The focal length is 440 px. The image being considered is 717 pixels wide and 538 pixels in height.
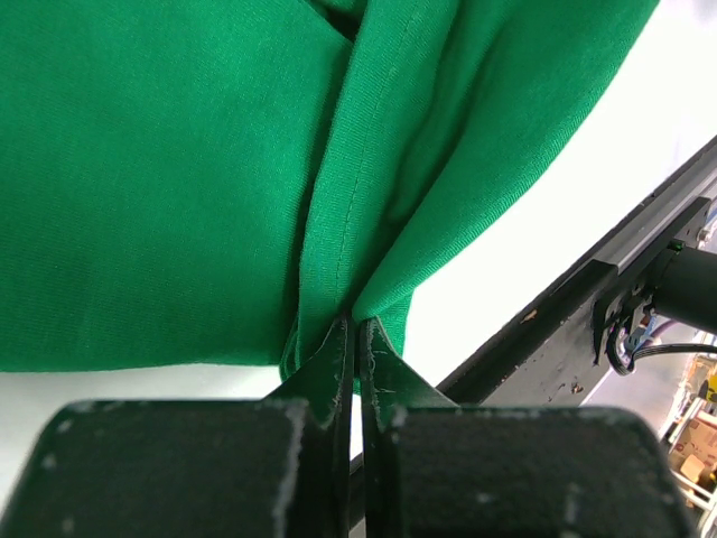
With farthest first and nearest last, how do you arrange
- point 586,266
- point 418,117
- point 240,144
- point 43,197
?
point 586,266
point 418,117
point 240,144
point 43,197

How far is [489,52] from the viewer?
13.0cm

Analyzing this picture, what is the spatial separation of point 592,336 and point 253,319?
0.304m

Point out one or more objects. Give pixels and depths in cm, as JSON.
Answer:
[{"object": "cloth", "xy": [370, 202], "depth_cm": 13.8}]

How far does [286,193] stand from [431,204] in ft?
0.144

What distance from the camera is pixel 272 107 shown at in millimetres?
113

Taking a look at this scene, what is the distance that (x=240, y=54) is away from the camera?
0.337 ft

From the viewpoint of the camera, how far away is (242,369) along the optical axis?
14.5 cm

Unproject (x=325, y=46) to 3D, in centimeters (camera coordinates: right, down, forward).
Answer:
(-1.0, -6.0, 11.5)

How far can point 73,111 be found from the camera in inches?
3.38

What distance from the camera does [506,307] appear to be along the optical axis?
0.245m

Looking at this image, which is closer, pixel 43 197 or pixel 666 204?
pixel 43 197

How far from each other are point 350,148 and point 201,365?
0.079m

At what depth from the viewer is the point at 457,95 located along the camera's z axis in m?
0.134

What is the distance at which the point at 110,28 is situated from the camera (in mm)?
85

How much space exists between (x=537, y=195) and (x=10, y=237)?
0.216 m

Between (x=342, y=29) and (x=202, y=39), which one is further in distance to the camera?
(x=342, y=29)

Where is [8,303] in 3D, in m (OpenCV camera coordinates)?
(-0.074, 0.006, 0.090)
